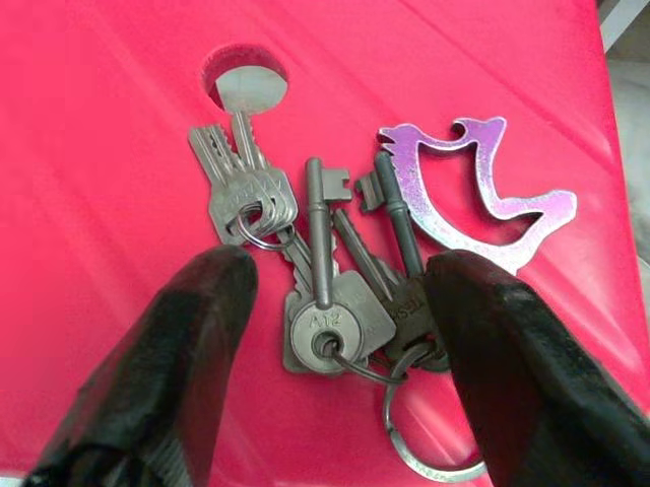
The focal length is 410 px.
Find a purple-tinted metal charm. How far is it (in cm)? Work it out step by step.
Position in the image: (556, 205)
Endpoints: (421, 129), (535, 251)
Apparent size = sqrt((535 - 421)^2 + (251 - 129)^2) = 167 px
Real size ≈ 5.1 cm
Depth = focal length * real size / apparent size = 410 * 5.1 / 167 = 12.5 cm
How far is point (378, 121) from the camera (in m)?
0.137
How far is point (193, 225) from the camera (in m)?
0.127
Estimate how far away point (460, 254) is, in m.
0.101
